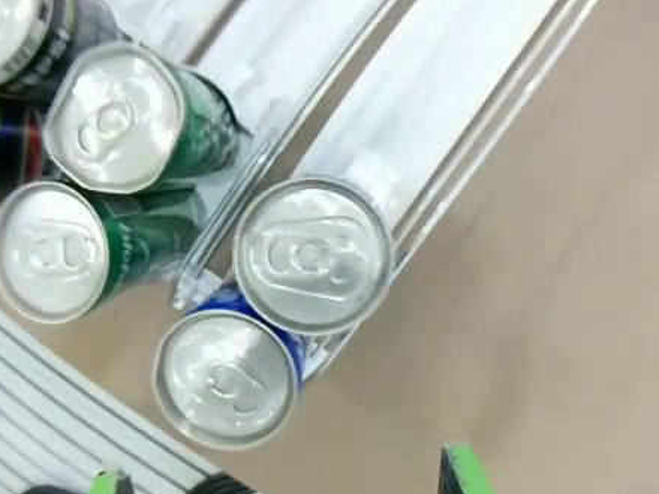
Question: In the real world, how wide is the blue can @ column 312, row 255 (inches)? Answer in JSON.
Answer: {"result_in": 2.0}

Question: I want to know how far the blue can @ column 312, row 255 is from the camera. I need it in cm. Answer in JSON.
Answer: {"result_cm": 16.5}

